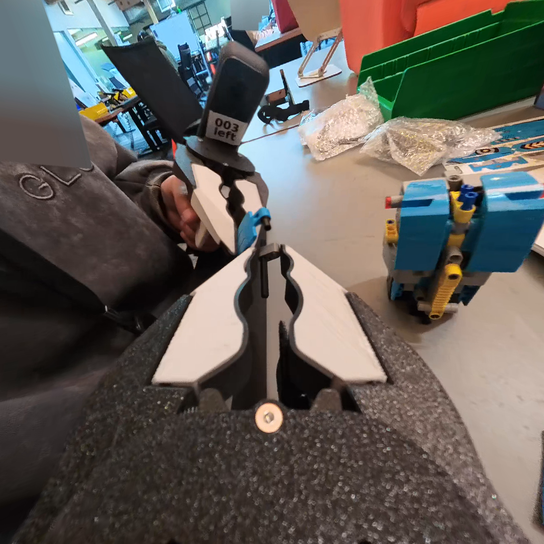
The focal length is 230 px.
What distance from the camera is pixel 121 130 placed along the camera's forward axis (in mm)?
4117

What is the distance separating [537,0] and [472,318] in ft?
2.03

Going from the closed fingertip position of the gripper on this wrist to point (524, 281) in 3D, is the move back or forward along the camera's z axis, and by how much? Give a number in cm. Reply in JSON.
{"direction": "forward", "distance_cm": 4.7}

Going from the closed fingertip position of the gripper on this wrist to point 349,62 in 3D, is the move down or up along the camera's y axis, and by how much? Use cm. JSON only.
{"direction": "up", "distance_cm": 69.4}

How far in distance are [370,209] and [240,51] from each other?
22.9cm

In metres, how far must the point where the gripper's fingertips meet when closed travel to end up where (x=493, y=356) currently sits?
0.18

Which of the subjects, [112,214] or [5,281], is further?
[112,214]

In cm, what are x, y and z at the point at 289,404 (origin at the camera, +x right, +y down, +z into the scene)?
(1.4, 10.8, 18.6)

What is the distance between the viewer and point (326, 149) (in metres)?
0.45

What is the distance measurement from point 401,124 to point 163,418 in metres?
0.45

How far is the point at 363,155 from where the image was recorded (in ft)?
1.38

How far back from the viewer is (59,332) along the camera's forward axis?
180 mm

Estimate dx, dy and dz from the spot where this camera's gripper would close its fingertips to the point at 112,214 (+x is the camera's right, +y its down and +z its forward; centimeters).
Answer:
(-16.8, -4.5, 8.9)

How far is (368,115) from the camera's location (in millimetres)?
429

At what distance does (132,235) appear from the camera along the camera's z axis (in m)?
0.26

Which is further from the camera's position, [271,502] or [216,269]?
[216,269]

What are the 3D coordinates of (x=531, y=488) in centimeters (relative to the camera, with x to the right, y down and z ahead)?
(14.4, 12.0, 12.7)

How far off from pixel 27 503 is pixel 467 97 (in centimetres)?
67.8

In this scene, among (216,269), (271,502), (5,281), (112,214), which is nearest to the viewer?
(271,502)

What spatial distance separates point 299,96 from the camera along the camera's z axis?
0.81 meters

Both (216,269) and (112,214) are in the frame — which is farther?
(216,269)

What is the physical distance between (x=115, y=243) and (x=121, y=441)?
238mm

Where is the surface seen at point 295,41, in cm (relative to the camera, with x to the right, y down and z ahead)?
(23.3, -227.0, 224.7)

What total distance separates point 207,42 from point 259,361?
20.940ft

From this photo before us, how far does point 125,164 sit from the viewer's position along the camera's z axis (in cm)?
33.3

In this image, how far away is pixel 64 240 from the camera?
19.9 centimetres

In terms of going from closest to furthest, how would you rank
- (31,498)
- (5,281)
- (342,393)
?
(342,393) < (31,498) < (5,281)
